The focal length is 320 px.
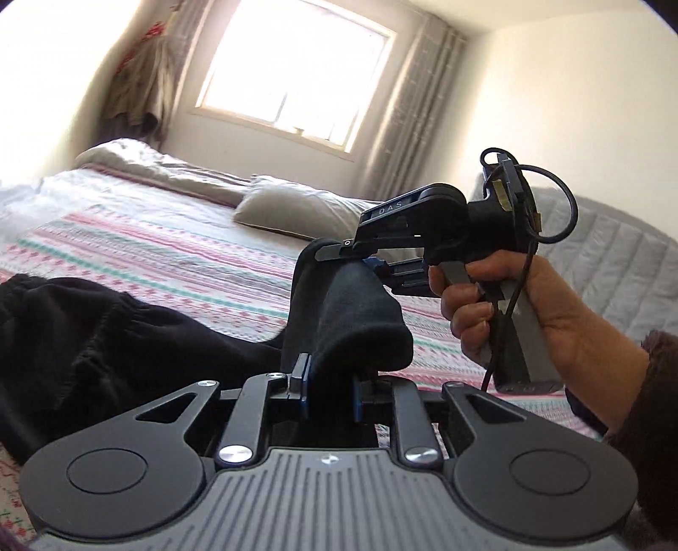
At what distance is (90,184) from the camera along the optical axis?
0.748 metres

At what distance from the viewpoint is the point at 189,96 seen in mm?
2009

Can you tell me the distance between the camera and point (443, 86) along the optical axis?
211.8 centimetres

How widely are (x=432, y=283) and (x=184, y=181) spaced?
1.102 metres

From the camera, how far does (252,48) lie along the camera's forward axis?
6.557 feet

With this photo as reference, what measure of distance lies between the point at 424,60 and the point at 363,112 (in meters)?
0.721

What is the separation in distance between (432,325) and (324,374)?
0.614 meters

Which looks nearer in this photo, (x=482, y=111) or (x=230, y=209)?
(x=230, y=209)

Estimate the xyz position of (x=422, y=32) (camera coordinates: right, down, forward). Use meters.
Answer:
(0.781, -2.185, 1.894)

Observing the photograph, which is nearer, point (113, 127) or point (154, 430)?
point (154, 430)

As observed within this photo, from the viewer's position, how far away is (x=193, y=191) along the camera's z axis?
105.8 centimetres

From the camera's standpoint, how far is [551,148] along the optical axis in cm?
132.5

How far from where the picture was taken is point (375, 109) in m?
2.315

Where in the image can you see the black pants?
(106, 335)

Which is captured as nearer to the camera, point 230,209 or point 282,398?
point 282,398

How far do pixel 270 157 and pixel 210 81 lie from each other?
0.880 m

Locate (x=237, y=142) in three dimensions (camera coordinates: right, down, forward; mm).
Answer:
(-724, -1206, 2250)

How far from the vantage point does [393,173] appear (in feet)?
7.940
